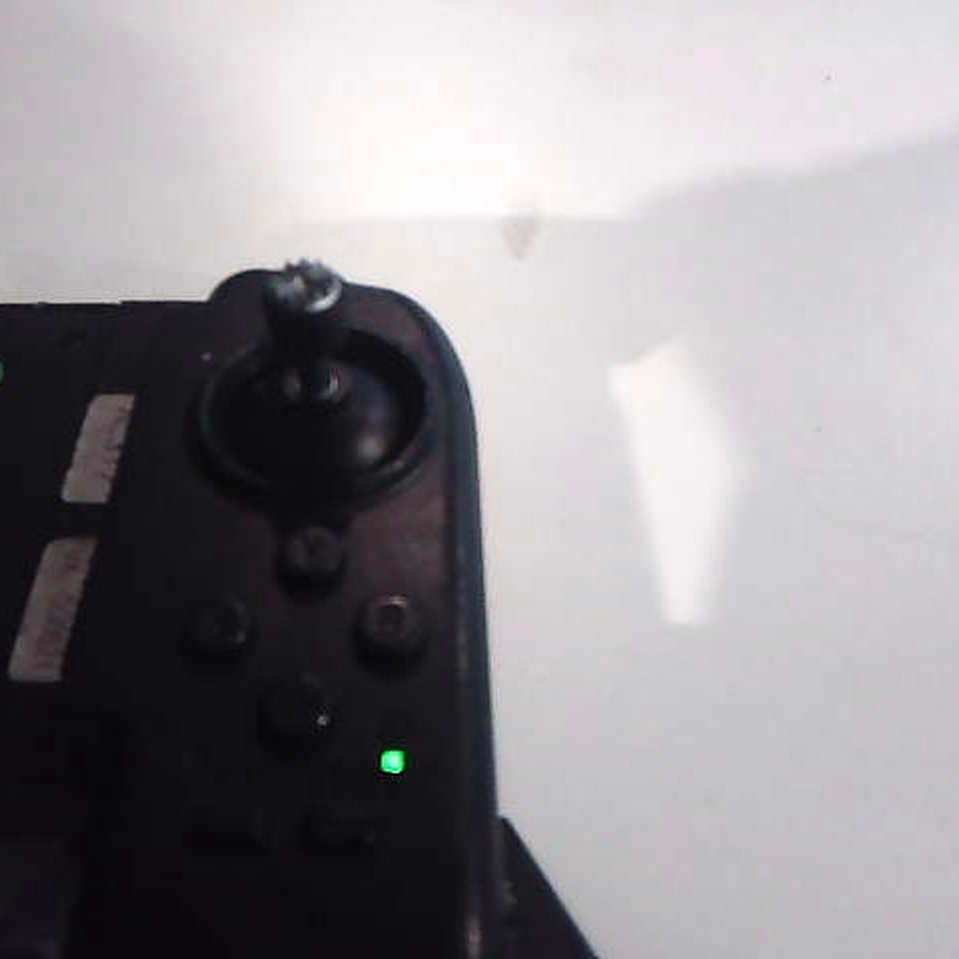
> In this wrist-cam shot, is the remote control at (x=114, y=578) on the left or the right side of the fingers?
Confirmed: left.
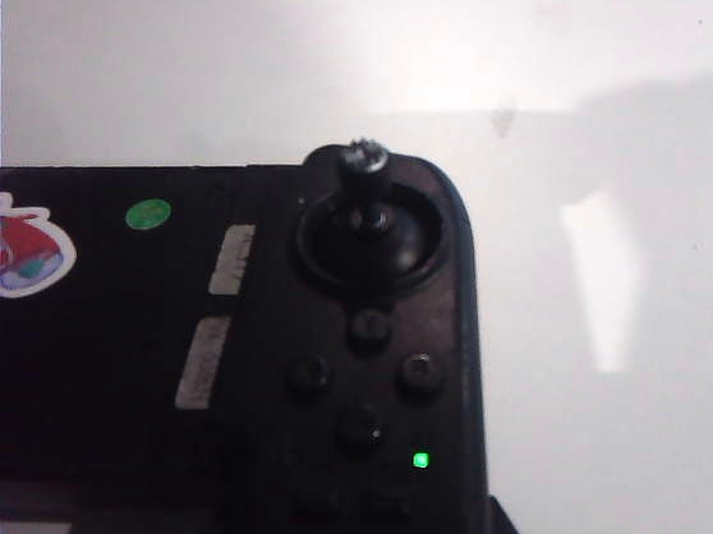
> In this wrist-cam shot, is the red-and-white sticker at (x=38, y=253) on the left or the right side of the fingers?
Confirmed: left.
